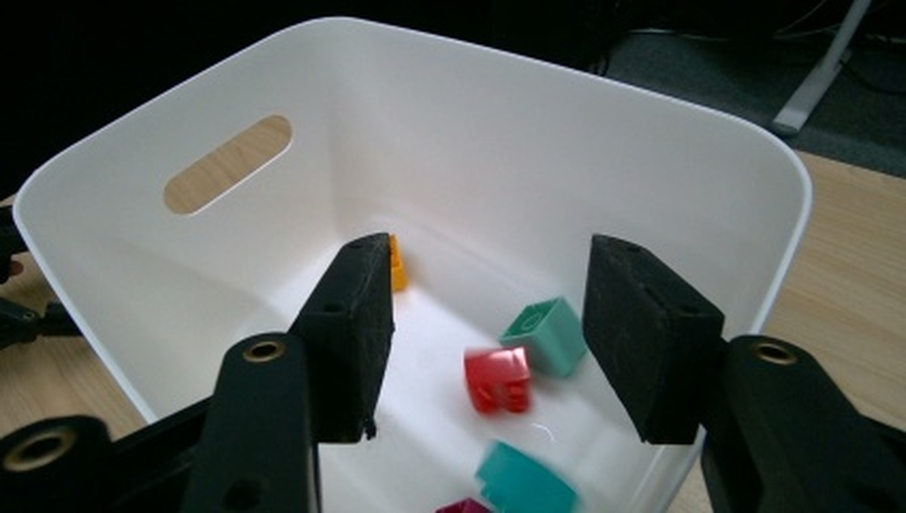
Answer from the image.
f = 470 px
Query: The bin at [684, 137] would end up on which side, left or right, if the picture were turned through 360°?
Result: Right.
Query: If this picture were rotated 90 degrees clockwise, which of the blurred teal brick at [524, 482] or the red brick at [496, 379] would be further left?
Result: The blurred teal brick.
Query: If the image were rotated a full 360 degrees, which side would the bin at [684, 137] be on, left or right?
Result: Right.
